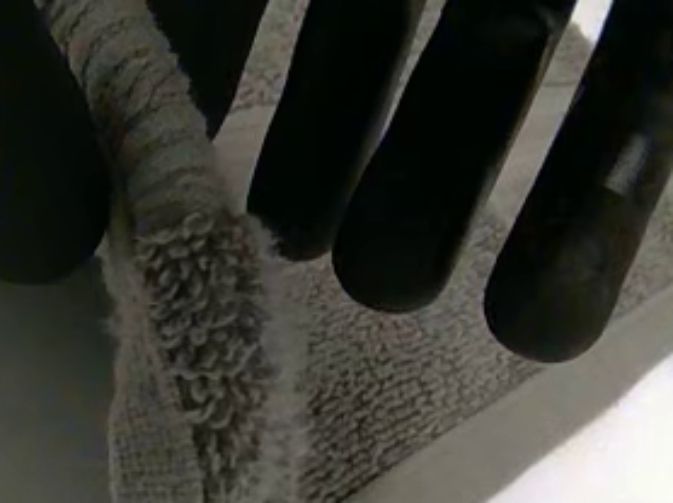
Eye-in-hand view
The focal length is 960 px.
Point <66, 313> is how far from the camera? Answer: 17.6 centimeters.
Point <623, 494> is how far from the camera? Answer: 24.8 centimeters.
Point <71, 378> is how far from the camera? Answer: 16.7 centimeters.
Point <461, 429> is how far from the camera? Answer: 22.0 centimeters.
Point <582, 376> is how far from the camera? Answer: 26.3 centimeters.
